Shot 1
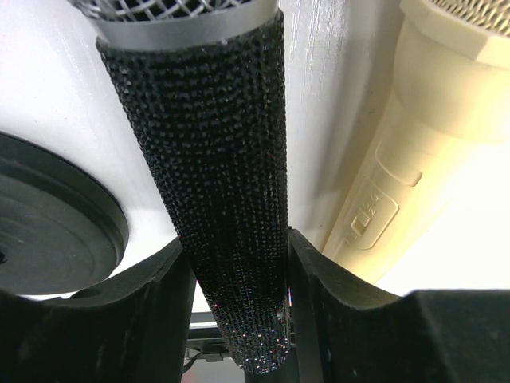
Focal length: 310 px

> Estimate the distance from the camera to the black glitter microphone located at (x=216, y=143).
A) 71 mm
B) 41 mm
A
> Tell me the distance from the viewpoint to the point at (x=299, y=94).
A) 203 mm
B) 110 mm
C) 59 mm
B
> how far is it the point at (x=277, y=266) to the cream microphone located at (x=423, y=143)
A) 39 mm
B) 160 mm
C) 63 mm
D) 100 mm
C
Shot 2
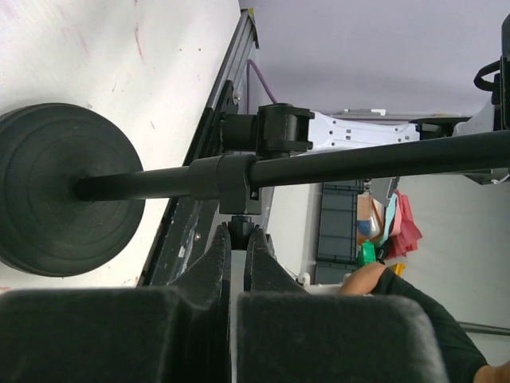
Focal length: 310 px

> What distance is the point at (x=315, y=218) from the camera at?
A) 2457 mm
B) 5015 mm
A
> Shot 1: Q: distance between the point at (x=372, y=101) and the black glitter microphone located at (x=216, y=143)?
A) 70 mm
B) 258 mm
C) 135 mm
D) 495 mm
A
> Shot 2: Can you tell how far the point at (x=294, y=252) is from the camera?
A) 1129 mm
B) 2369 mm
B
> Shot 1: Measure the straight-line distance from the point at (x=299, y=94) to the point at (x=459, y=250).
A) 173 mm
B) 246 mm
A
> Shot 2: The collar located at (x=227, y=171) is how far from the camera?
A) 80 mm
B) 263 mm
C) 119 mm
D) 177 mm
C
